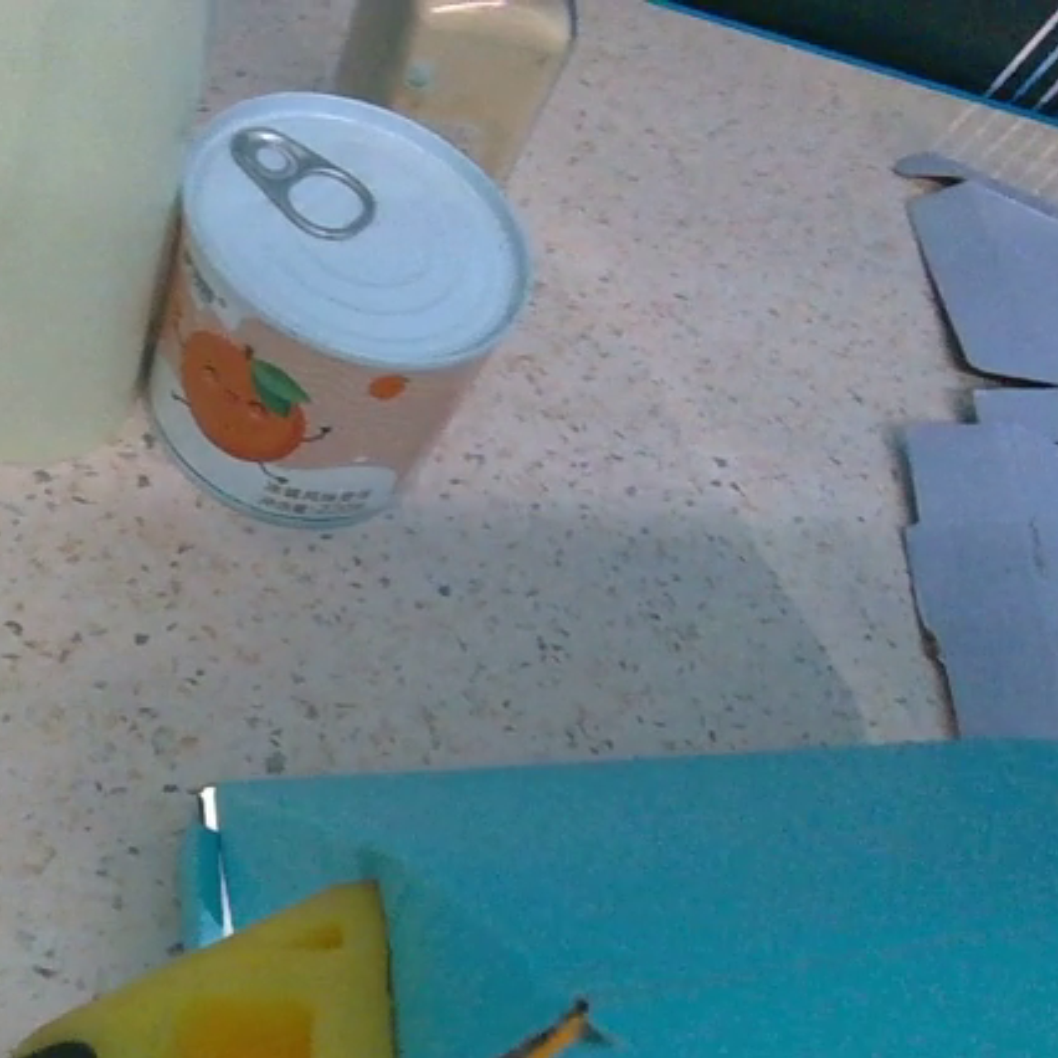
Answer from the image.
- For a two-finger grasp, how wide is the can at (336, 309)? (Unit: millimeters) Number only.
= 65
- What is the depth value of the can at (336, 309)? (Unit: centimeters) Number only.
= 18.7
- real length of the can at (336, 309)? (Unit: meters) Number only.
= 0.095
